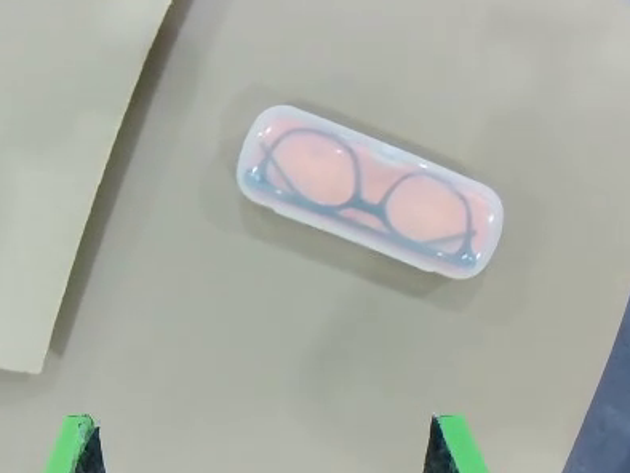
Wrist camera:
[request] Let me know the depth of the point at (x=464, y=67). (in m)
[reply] 0.363 m.
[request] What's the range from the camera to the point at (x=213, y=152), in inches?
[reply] 13.9 in.
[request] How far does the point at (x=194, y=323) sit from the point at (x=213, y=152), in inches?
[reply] 4.2 in.
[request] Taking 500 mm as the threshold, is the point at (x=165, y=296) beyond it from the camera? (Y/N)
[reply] N.
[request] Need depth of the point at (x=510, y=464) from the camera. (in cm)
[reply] 36.4 cm.
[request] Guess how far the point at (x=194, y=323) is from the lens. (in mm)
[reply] 350 mm.
